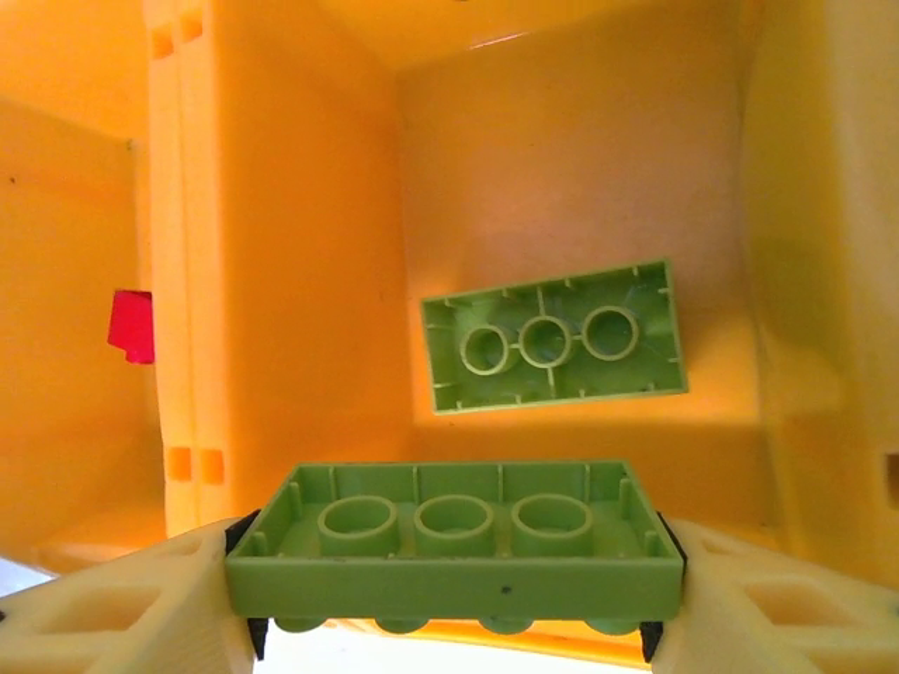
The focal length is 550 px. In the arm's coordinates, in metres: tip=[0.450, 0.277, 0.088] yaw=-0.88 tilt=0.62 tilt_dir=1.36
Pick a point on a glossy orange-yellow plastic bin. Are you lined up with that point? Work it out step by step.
Glossy orange-yellow plastic bin: pixel (562, 156)
Going straight down, the gripper lands at: (453, 551)
Gap right in the image: about 0.003 m
Gap up in the image: about 0.091 m
Image right, in the arm's axes = (cos(yaw), sin(yaw)) = (cos(-0.88), sin(-0.88)) = (0.637, -0.771)
Image up, in the arm's axes = (-sin(yaw), cos(yaw)) = (0.771, 0.637)
Move = gap right * image right + gap up * image up = 0.003 * (0.637, -0.771) + 0.091 * (0.771, 0.637) = (0.072, 0.056) m
New position = tip + move = (0.450, 0.277) + (0.072, 0.056) = (0.522, 0.333) m
Distance to move = sqrt(0.072^2 + 0.056^2) = 0.091 m
Lined up (within 0.02 m)? 0.091 >= 0.02, so no
